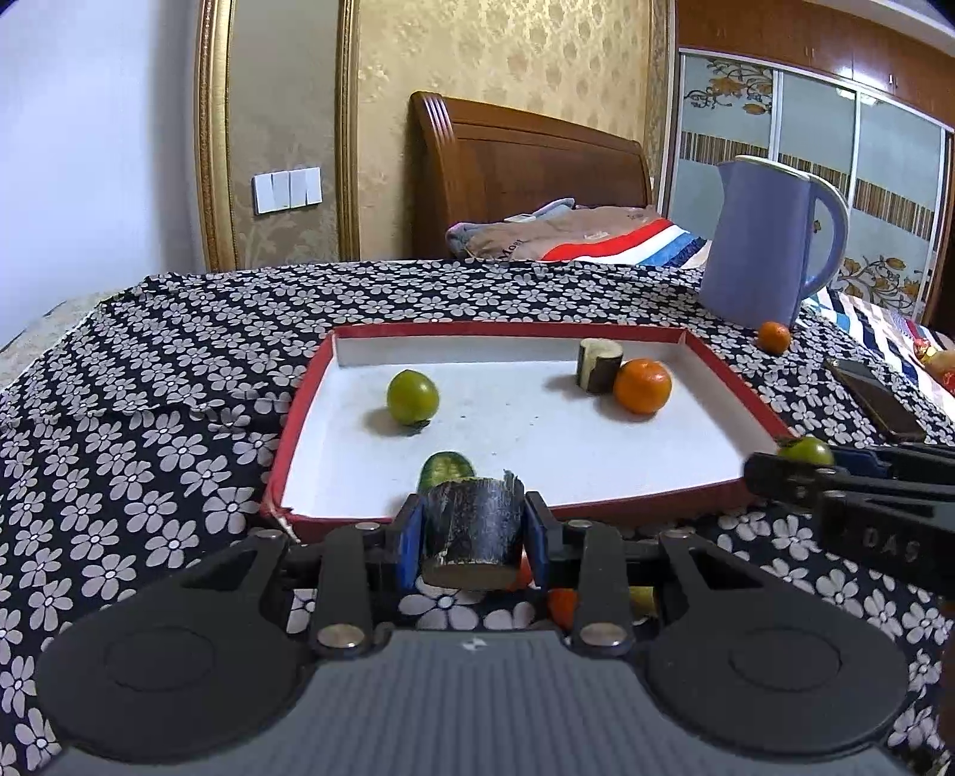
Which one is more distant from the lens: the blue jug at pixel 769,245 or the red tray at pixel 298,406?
the blue jug
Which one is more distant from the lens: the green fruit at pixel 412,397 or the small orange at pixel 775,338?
the small orange
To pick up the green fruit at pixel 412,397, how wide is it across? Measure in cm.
3 centimetres
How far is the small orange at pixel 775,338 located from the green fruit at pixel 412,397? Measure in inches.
17 inches
